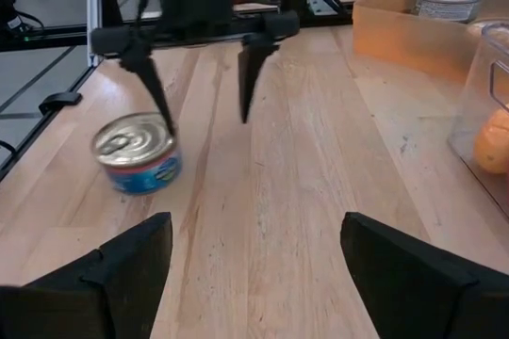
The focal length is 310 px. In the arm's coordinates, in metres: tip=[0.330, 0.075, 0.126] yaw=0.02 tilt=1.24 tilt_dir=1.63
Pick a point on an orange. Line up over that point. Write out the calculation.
Orange: at (501, 131)
Going straight down, the gripper lands: below the picture
Offset right in the picture ≈ 0.208 m
Offset up in the picture ≈ 0.139 m
Picture right, in the arm's axes = (cos(yaw), sin(yaw)) = (cos(0.02), sin(0.02)) = (1.000, 0.020)
Picture up, in the arm's axes = (-sin(yaw), cos(yaw)) = (-0.020, 1.000)
Move = offset right · picture right + offset up · picture up = 0.208 · (1.000, 0.020) + 0.139 · (-0.020, 1.000) = (0.205, 0.143) m
Target = tip + move = (0.330, 0.075) + (0.205, 0.143) = (0.535, 0.218) m
Length of the move = √(0.205² + 0.143²) = 0.250 m
Lined up to begin with (within 0.02 m)? 0.250 ≥ 0.02, so no
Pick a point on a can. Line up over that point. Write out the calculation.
Can: at (135, 146)
Going straight down, the gripper lands: below the picture
Offset right in the picture ≈ -0.106 m
Offset up in the picture ≈ 0.164 m
Picture right, in the arm's axes = (cos(yaw), sin(yaw)) = (cos(0.02), sin(0.02)) = (1.000, 0.020)
Picture up, in the arm's axes = (-sin(yaw), cos(yaw)) = (-0.020, 1.000)
Move = offset right · picture right + offset up · picture up = -0.106 · (1.000, 0.020) + 0.164 · (-0.020, 1.000) = (-0.109, 0.162) m
Target = tip + move = (0.330, 0.075) + (-0.109, 0.162) = (0.221, 0.237) m
Length of the move = √((-0.109)² + 0.162²) = 0.195 m
Lined up to begin with (within 0.02 m)? 0.195 ≥ 0.02, so no
